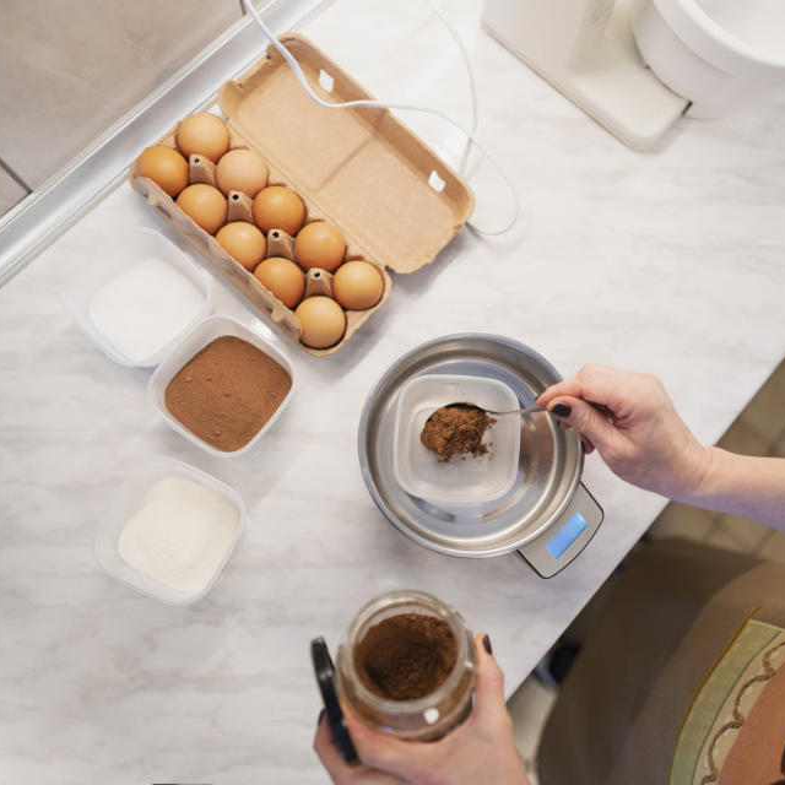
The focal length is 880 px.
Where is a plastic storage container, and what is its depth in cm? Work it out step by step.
Position in the image: (130, 507)
Endpoints: (124, 583), (189, 465)
Size in pixels = sqrt((189 - 124)**2 + (583 - 465)**2) = 135 px
Real size ~ 10.9 cm
Depth = focal length * real size / size in pixels = 880 * 10.9 / 135 = 71.1 cm
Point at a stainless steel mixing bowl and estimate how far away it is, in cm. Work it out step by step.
Position in the image: (535, 460)
Endpoints: (422, 345), (520, 546)
Size in pixels = sqrt((520 - 422)**2 + (546 - 345)**2) = 224 px
Real size ~ 19.5 cm
Depth = focal length * real size / size in pixels = 880 * 19.5 / 224 = 76.6 cm
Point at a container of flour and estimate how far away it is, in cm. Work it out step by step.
Position in the image: (169, 531)
Endpoints: (112, 575), (227, 486)
Size in pixels = sqrt((227 - 112)**2 + (575 - 486)**2) = 145 px
Real size ~ 12.0 cm
Depth = focal length * real size / size in pixels = 880 * 12.0 / 145 = 72.8 cm
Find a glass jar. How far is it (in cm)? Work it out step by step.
Position in the image: (418, 708)
Endpoints: (375, 597), (436, 739)
Size in pixels = sqrt((436 - 375)**2 + (739 - 597)**2) = 155 px
Real size ~ 10.6 cm
Depth = focal length * real size / size in pixels = 880 * 10.6 / 155 = 60.2 cm
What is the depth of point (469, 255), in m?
0.825
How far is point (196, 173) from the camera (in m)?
0.750
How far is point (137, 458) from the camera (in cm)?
75.7
